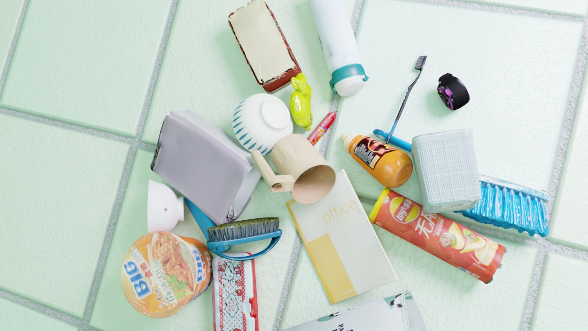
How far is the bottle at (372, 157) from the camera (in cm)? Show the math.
Edges: (345, 133), (402, 185)
Physical size across the line of sight ≈ 13.7 cm
Size in pixels = √((402 - 345)² + (185 - 133)²) = 77 px
Focal length ≈ 420 px
Distance = focal length × physical size / size in pixels = 420 × 13.7 / 77 = 74.7 cm
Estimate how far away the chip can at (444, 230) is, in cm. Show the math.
Edges: (375, 203), (499, 266)
Physical size across the line of sight ≈ 23.7 cm
Size in pixels = √((499 - 375)² + (266 - 203)²) = 139 px
Distance = focal length × physical size / size in pixels = 420 × 23.7 / 139 = 71.6 cm
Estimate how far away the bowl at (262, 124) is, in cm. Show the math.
Edges: (238, 142), (284, 102)
Physical size across the line of sight ≈ 11.0 cm
Size in pixels = √((284 - 238)² + (142 - 102)²) = 61 px
Distance = focal length × physical size / size in pixels = 420 × 11.0 / 61 = 75.7 cm
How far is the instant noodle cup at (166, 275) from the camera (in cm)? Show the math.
Edges: (121, 274), (211, 274)
Physical size across the line of sight ≈ 16.9 cm
Size in pixels = 211 - 121 = 90 px
Distance = focal length × physical size / size in pixels = 420 × 16.9 / 90 = 78.9 cm
